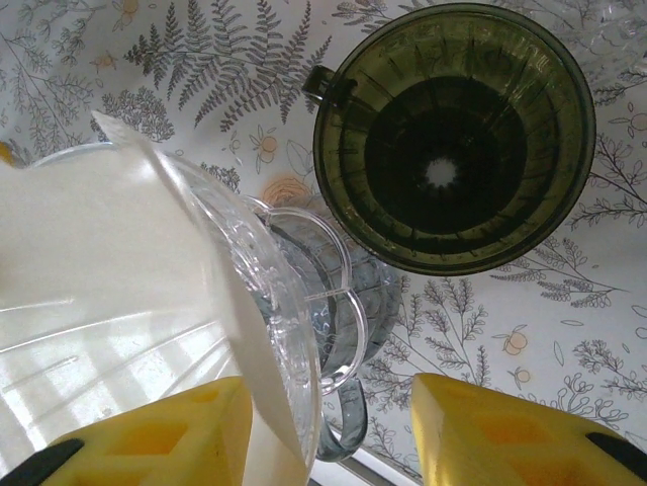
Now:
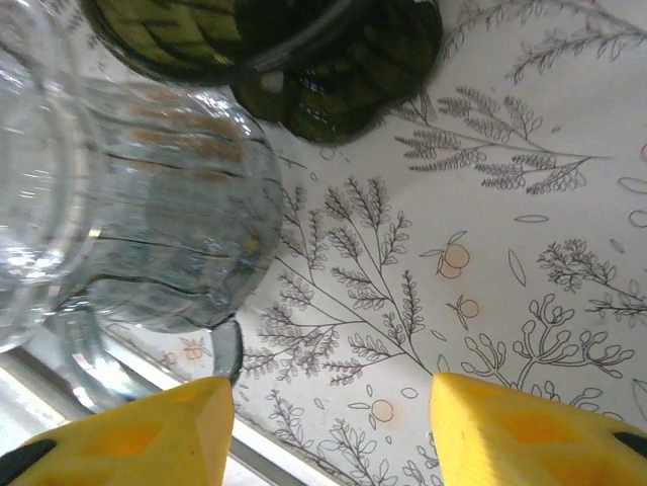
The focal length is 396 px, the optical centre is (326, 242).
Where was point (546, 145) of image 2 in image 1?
[587, 276]
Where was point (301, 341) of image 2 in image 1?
[398, 385]
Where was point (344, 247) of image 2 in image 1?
[436, 324]
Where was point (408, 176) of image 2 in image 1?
[489, 281]
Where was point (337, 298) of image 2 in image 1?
[428, 358]
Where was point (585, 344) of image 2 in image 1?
[598, 407]
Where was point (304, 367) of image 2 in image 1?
[398, 403]
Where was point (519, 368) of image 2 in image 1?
hidden
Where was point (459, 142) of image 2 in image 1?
[528, 264]
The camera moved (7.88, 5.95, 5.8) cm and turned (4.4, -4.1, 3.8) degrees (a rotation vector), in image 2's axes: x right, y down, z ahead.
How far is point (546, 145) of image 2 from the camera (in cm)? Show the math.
Match in image 1: (587, 276)
Lens distortion: small
Without the rotation = (587, 276) rotated by (-4.4, 4.1, -3.8) degrees = (635, 290)
Disparity in y = 290 - 145 = 145 px
Pixels from centre = 290 - 242 = 48 px
Depth = (focal length * move down - pixels from centre * move ahead) / disparity = (396 * 5.95 - 48 * 5.8) / 145 = (2356.2 - 278.4) / 145 = 2077.8 / 145 = 14.3 cm
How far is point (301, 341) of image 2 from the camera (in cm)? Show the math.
Match in image 1: (398, 385)
Lens distortion: small
Without the rotation = (398, 385) rotated by (-4.4, 4.1, -3.8) degrees = (441, 417)
Disparity in x = 441 - 301 = 140 px
Pixels from centre = 441 - 326 = 115 px
Depth = (focal length * move right - pixels from centre * move ahead) / disparity = (396 * 7.88 - 115 * 5.8) / 140 = (3120.48 - 667) / 140 = 2453.48 / 140 = 17.5 cm
